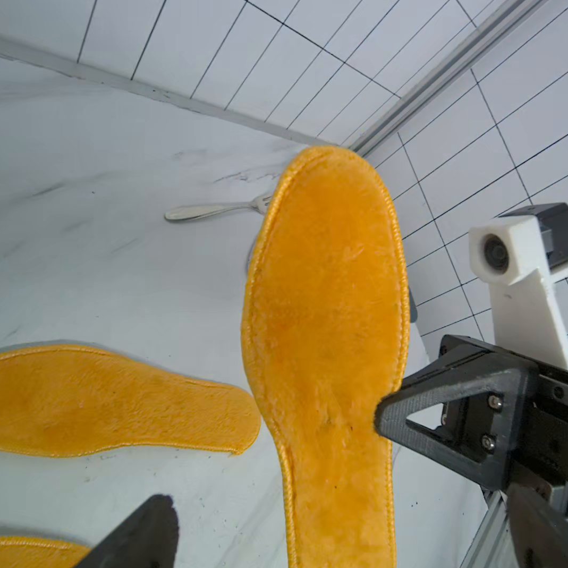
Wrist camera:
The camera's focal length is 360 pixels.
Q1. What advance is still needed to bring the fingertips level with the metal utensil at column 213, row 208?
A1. 385 millimetres

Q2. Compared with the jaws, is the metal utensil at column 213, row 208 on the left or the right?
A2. Left

